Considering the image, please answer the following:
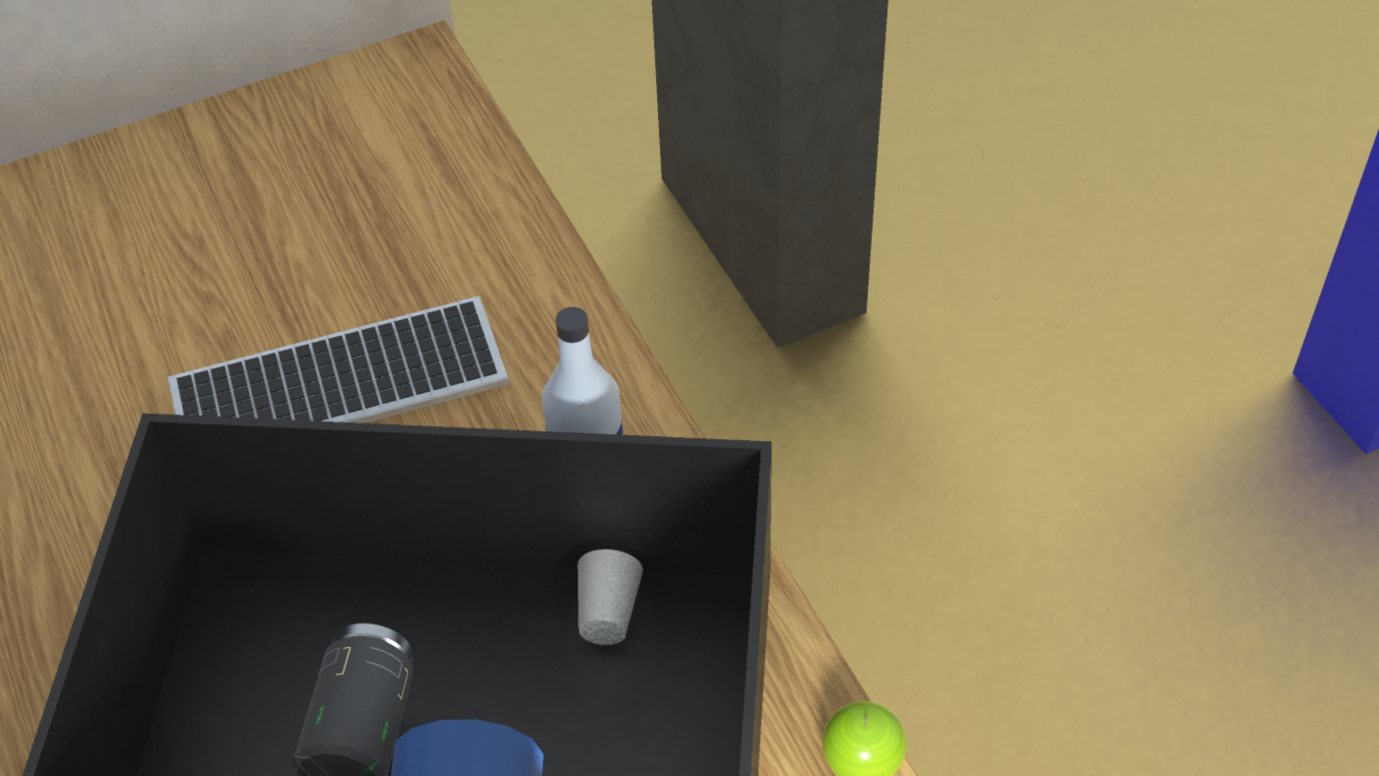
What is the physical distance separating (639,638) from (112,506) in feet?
1.708

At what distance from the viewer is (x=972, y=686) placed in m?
2.689

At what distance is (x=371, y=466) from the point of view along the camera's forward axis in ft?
5.907

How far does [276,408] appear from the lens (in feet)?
6.685

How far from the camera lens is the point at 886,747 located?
1707mm

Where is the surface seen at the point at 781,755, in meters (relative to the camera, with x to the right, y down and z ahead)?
(0.088, 0.350, 1.776)

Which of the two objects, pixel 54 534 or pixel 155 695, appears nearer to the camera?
pixel 155 695

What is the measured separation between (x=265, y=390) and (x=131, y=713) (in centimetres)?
42.9

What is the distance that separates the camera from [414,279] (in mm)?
2175

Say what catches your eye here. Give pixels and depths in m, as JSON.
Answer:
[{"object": "cup", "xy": [607, 595], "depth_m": 1.822}]

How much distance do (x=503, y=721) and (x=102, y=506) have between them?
51.7 centimetres

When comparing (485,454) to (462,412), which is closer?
(485,454)

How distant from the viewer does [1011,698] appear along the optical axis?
267.5 cm

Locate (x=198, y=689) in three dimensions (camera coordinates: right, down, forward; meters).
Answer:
(-0.483, 0.297, 1.835)

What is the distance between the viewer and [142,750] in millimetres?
1790

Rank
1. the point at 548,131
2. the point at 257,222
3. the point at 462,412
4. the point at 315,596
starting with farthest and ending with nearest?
1. the point at 548,131
2. the point at 257,222
3. the point at 462,412
4. the point at 315,596

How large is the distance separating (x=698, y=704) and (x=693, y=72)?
4.643 ft

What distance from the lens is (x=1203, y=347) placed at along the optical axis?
3.074 meters
